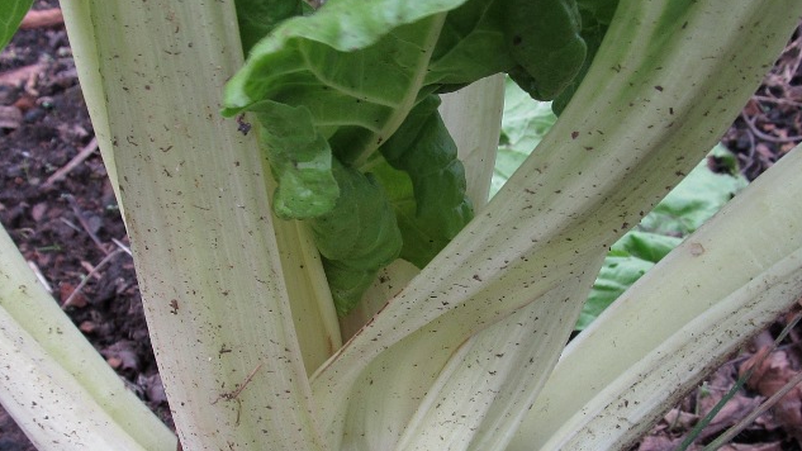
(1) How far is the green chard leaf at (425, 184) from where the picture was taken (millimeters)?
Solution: 432
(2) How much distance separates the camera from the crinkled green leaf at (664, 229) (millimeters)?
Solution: 641
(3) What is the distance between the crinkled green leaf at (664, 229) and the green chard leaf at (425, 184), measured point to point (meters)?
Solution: 0.246
